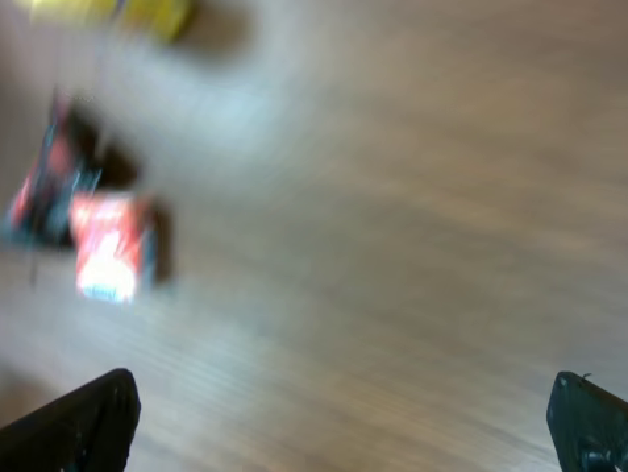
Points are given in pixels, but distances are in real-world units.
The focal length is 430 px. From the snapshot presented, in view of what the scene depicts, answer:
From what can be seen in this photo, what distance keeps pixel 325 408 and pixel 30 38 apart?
37.1 centimetres

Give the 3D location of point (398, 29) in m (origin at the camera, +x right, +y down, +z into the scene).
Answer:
(0.053, -0.128, 0.262)

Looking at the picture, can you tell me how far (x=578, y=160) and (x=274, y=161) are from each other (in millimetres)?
193

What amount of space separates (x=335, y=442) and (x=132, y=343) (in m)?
0.186

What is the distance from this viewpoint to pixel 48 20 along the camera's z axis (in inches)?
13.67

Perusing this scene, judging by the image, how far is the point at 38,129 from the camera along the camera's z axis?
14.41 inches

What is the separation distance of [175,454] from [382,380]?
0.655ft

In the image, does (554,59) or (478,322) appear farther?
(478,322)

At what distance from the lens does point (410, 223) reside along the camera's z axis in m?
0.276

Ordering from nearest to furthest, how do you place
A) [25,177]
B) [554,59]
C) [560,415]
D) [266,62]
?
[560,415] → [554,59] → [266,62] → [25,177]

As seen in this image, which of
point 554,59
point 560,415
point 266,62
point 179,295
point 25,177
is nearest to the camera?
point 560,415

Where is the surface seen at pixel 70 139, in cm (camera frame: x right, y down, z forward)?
(-18.6, -7.4, 33.9)

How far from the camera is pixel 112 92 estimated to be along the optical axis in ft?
1.106

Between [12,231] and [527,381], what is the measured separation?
15.43 inches

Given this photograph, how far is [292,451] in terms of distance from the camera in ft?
1.090

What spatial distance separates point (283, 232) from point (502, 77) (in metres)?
0.173

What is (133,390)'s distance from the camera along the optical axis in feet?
0.323

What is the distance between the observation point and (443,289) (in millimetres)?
275

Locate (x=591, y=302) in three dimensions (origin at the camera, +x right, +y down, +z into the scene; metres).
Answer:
(0.169, 0.040, 0.246)

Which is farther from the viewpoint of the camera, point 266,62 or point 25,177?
point 25,177

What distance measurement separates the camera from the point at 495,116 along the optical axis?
25.0cm

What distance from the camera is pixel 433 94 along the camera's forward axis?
0.853ft

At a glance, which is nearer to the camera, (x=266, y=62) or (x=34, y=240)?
(x=266, y=62)
